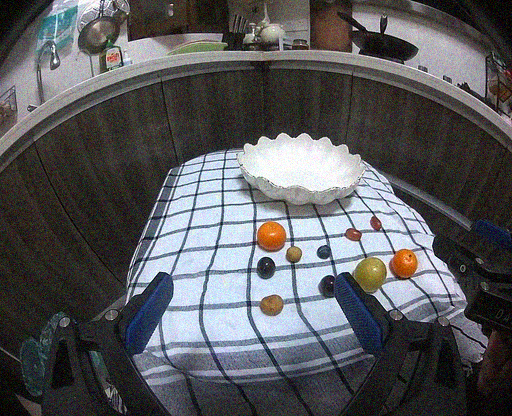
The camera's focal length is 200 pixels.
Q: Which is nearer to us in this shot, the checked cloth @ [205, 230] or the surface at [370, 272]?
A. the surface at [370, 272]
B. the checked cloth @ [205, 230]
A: A
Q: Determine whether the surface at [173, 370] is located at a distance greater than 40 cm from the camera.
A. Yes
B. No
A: B
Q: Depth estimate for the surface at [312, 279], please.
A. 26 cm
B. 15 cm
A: A
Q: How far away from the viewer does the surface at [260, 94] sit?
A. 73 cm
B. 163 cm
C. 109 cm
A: A
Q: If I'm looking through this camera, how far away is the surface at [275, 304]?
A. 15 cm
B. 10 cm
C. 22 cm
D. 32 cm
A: C
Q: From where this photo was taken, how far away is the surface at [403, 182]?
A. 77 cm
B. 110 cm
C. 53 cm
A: C
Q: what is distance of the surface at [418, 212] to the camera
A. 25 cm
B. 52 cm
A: B
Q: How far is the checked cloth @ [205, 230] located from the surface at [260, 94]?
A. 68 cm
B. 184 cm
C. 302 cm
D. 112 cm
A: A
